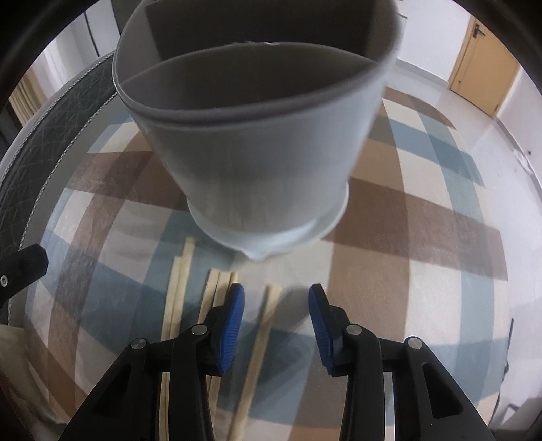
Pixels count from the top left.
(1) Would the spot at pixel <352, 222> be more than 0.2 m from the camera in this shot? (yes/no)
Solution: No.
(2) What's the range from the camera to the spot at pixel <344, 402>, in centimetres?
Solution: I'd estimate 10 cm.
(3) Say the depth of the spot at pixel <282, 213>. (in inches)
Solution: It's 4 in away.
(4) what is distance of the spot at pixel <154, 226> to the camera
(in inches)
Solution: 6 in, roughly.
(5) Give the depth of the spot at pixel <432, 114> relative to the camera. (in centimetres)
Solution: About 23 cm from the camera.
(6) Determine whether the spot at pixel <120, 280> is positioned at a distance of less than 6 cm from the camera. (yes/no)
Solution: No.
